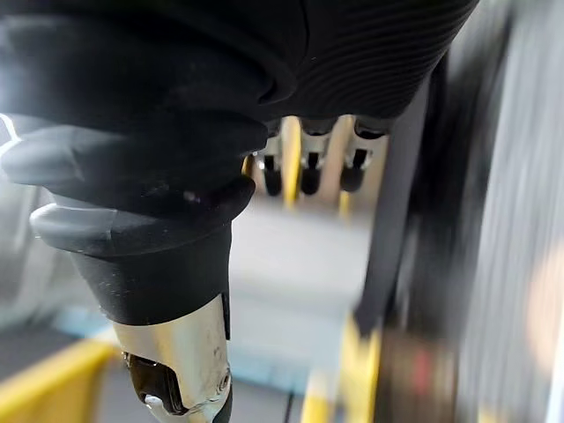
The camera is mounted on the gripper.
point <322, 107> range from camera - 8.8 cm
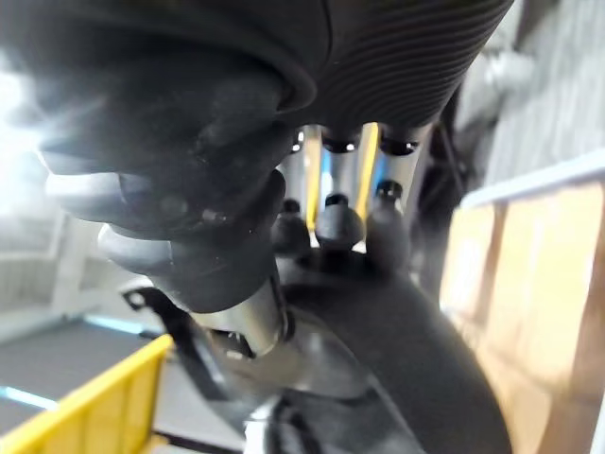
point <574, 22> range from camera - 87.8 cm
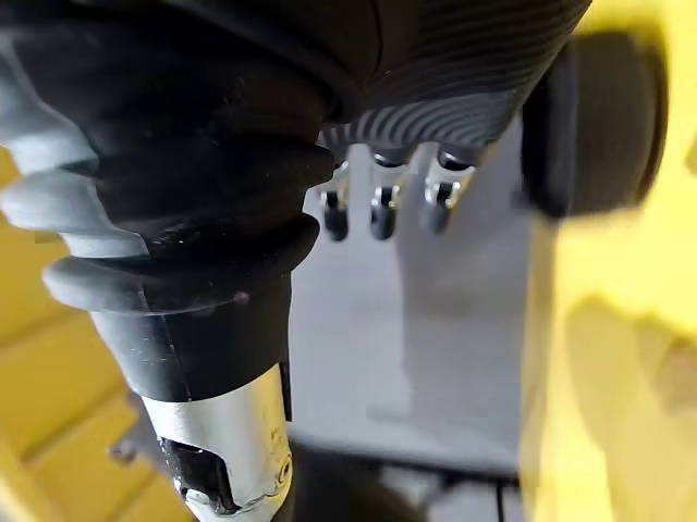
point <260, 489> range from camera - 9.7 cm
